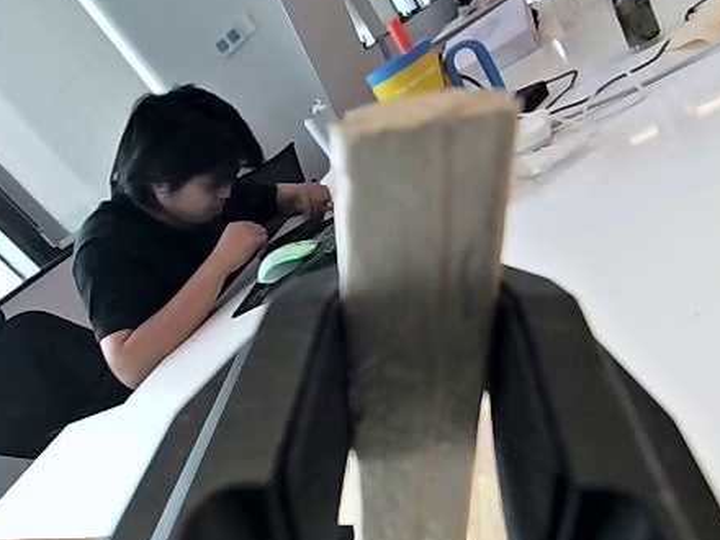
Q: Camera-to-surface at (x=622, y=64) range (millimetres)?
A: It's about 715 mm away.
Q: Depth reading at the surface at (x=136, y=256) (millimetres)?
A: I'd estimate 994 mm.
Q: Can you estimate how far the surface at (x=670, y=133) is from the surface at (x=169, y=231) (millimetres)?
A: Roughly 909 mm.
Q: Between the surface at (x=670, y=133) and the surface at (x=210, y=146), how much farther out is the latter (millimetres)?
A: It's 519 mm farther away.
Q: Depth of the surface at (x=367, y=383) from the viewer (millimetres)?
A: Depth: 84 mm.
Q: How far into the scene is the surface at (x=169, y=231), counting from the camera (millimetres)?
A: About 1053 mm.
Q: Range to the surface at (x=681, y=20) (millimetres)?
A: Approximately 711 mm.
